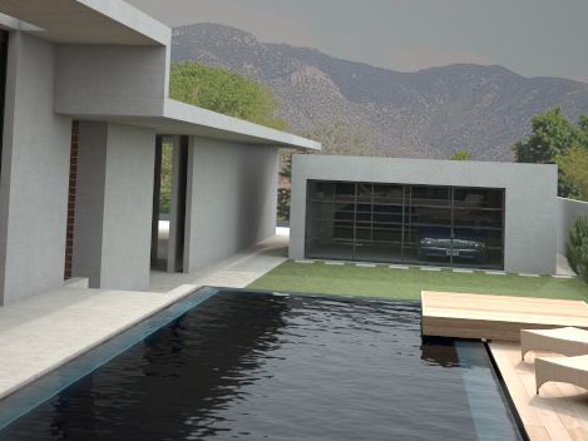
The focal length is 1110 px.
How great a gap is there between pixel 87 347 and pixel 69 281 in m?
5.45

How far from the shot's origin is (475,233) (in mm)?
29585

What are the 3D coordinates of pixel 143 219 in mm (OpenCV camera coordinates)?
(-2677, -5, 19757)

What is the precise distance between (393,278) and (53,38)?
44.9 feet

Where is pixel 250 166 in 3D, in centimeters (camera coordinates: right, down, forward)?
(-129, -160, 3265)

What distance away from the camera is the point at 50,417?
779cm

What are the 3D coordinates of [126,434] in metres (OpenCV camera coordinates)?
(-1.11, 1.39, 7.48)

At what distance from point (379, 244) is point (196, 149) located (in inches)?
290

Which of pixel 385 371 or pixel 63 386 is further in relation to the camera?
pixel 385 371

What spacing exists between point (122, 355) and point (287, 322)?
3.13 metres

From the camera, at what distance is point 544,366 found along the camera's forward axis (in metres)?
9.60

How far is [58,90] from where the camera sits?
14300 millimetres

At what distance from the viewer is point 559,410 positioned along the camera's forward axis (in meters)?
9.08

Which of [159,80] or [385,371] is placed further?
[159,80]

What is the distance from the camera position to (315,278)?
24.8 meters

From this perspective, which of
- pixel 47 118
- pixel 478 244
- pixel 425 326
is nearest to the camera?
pixel 425 326

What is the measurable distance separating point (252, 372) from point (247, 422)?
185 cm

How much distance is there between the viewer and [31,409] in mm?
8013

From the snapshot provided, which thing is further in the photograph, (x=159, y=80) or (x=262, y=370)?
(x=159, y=80)

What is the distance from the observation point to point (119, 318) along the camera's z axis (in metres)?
12.6

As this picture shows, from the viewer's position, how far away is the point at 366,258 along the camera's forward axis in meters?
29.9

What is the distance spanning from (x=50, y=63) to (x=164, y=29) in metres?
1.57

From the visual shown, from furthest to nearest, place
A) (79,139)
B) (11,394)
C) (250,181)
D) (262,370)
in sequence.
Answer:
(250,181) > (79,139) > (262,370) > (11,394)
